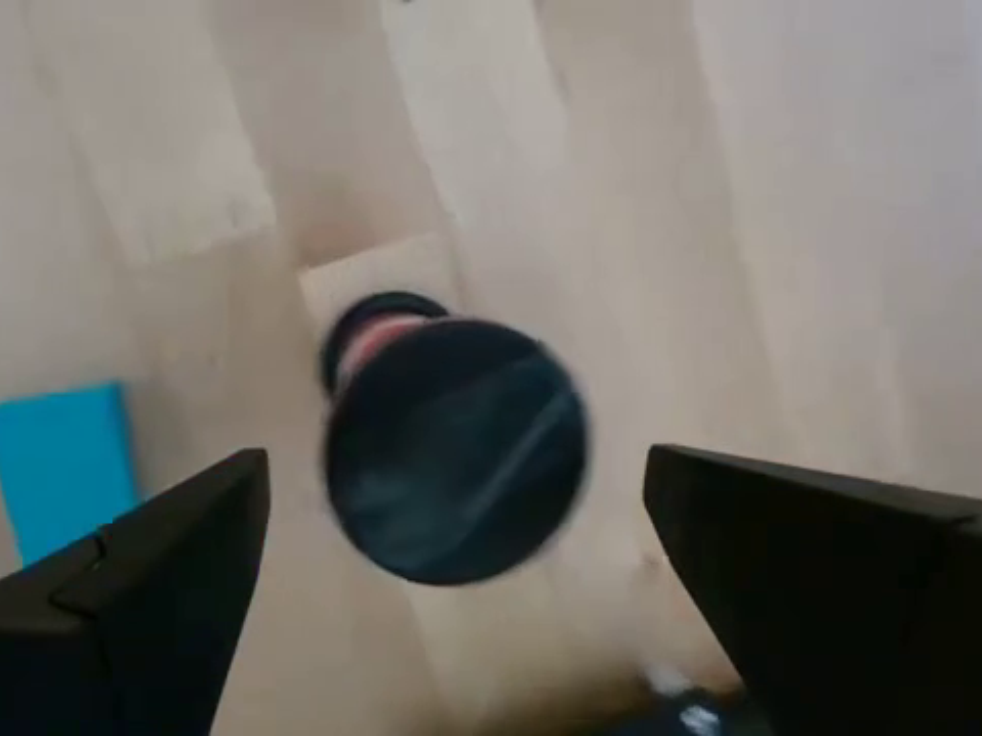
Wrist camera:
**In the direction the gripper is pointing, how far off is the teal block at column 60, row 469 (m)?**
0.067 m forward.

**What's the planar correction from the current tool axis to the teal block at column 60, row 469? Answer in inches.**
Shift 4.2 in left and 1.4 in down.

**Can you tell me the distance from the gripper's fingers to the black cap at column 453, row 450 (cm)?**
approx 0.7 cm

